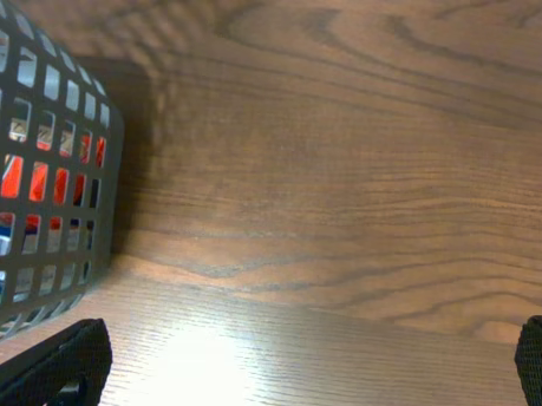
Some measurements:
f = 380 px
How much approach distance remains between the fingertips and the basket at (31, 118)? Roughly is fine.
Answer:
17 centimeters
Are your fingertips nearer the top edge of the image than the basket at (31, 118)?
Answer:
no
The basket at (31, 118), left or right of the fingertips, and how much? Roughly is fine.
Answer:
18 centimeters to the left
